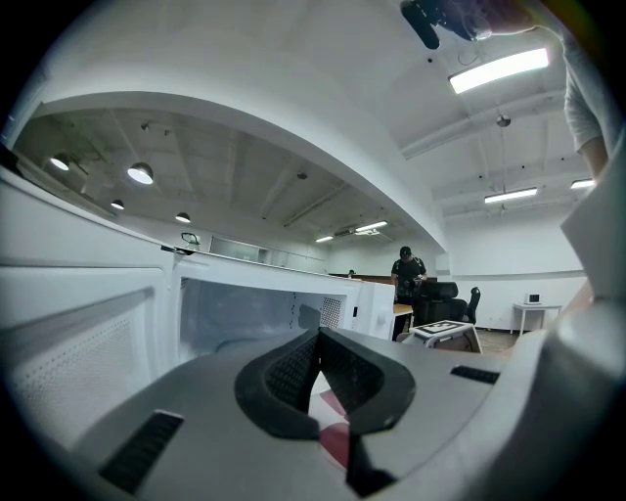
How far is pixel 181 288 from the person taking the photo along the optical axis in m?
0.144

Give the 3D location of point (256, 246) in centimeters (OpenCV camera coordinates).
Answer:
(-209.0, -25.1, 502.5)

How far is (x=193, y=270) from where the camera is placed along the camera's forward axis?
0.146 meters

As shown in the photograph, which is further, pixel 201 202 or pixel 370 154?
pixel 201 202

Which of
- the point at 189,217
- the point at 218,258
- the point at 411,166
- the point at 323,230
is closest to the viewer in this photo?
the point at 218,258

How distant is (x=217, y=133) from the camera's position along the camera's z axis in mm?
2025

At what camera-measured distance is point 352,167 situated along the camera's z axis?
142.0 centimetres

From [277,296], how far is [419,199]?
10.301 feet

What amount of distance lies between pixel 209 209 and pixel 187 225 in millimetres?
932

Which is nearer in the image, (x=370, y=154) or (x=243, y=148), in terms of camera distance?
(x=370, y=154)

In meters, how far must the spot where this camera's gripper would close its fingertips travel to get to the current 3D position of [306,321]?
0.316

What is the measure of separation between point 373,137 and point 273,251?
4562 mm

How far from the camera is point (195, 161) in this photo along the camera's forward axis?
8.618 ft

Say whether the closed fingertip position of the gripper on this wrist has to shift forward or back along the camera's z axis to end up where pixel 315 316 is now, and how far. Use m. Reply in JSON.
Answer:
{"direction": "forward", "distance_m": 0.254}

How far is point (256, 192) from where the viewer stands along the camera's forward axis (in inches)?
154.16

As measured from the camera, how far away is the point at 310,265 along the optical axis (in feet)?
18.908

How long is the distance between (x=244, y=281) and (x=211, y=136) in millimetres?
3540

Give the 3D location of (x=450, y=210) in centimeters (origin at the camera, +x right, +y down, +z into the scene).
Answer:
(367.6, -115.8, 311.9)

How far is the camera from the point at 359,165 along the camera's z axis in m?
1.491

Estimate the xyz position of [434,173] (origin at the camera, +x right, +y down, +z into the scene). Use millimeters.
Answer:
(2564, -1716, 2439)

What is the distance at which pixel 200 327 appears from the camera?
1.004 ft

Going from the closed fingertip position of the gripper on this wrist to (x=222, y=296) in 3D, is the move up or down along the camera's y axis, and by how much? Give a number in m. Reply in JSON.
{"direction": "down", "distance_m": 0.072}

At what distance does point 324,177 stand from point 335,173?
6.024ft

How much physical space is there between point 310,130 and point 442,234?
4.007m

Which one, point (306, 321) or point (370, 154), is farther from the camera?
point (370, 154)

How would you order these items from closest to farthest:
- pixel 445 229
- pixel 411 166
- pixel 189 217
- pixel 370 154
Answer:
pixel 370 154 < pixel 411 166 < pixel 445 229 < pixel 189 217

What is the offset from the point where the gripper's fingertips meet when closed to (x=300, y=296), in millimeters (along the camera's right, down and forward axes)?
(-54, 83, 335)
